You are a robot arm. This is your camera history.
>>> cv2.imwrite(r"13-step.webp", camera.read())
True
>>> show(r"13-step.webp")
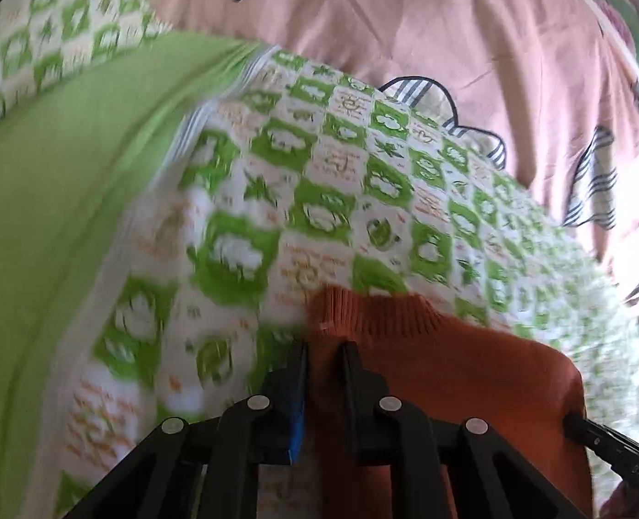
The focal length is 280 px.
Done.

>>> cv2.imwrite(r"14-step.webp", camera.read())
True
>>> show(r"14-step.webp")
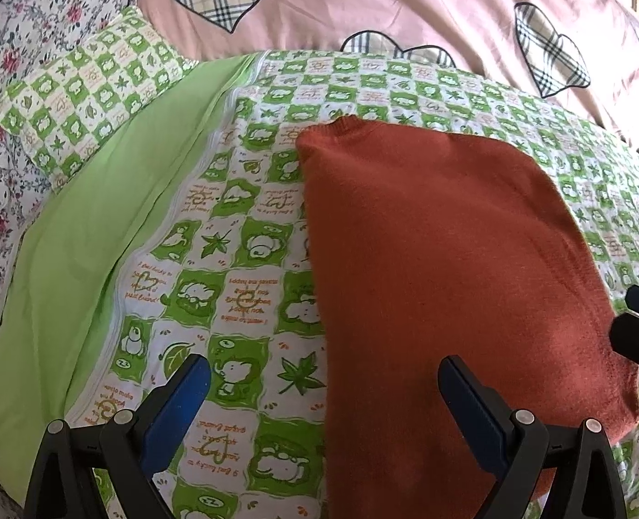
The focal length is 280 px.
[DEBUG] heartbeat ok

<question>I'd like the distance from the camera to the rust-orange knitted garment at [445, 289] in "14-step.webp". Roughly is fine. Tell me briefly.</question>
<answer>About 138 mm from the camera.</answer>
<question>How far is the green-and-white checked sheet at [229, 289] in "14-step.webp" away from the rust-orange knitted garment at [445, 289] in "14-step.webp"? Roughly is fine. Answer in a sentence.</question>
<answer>It's about 136 mm.</answer>
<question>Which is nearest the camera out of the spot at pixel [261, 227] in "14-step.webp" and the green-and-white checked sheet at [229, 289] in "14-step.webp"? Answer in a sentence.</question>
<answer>The closer one is the green-and-white checked sheet at [229, 289] in "14-step.webp".</answer>
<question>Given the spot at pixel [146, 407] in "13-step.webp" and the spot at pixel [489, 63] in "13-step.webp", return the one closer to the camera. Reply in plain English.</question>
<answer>The spot at pixel [146, 407] in "13-step.webp", by the look of it.</answer>
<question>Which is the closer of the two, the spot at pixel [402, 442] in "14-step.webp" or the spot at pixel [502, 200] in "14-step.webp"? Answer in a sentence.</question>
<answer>The nearer one is the spot at pixel [402, 442] in "14-step.webp".</answer>
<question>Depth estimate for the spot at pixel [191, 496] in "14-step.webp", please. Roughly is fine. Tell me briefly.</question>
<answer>Depth: 103 mm.</answer>
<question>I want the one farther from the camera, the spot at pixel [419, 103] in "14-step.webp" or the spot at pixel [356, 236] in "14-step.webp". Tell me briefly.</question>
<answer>The spot at pixel [419, 103] in "14-step.webp", by depth.</answer>
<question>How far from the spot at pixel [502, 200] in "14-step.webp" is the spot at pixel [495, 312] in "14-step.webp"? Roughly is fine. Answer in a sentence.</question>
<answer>It's about 108 mm.</answer>
